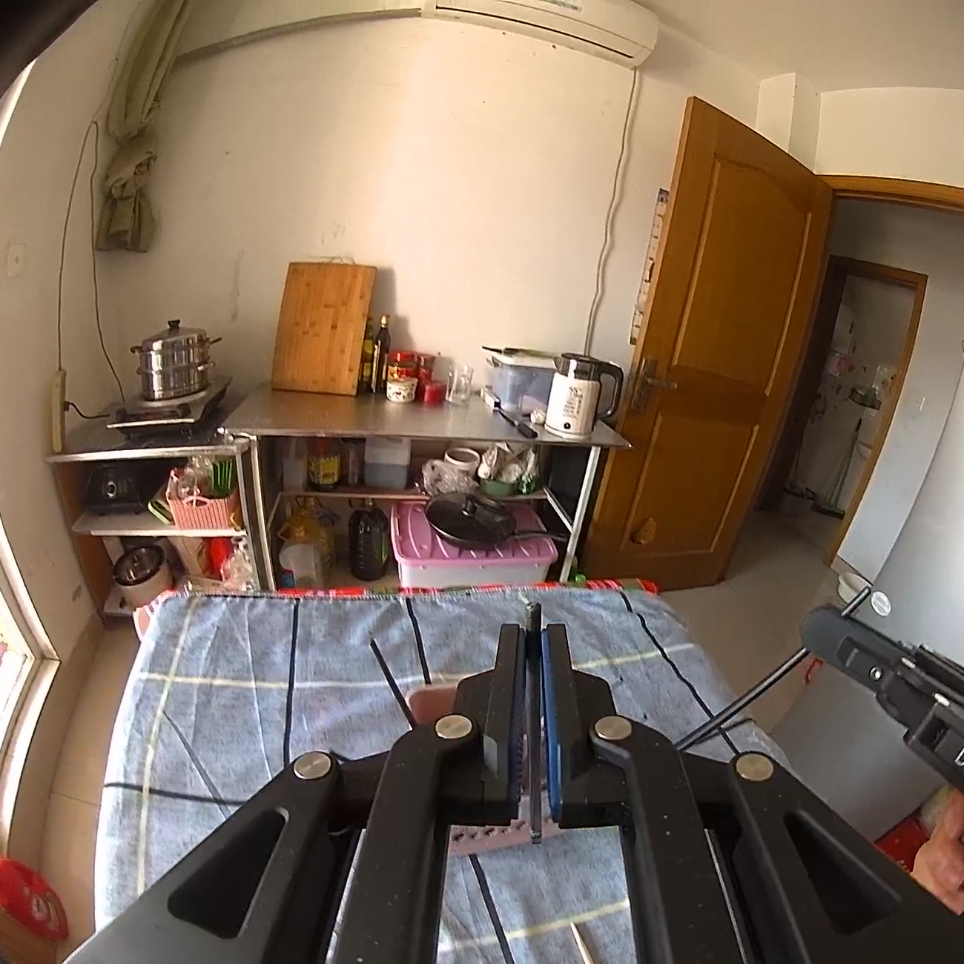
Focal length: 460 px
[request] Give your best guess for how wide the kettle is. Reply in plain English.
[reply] The kettle has a width of 0.7 ft.
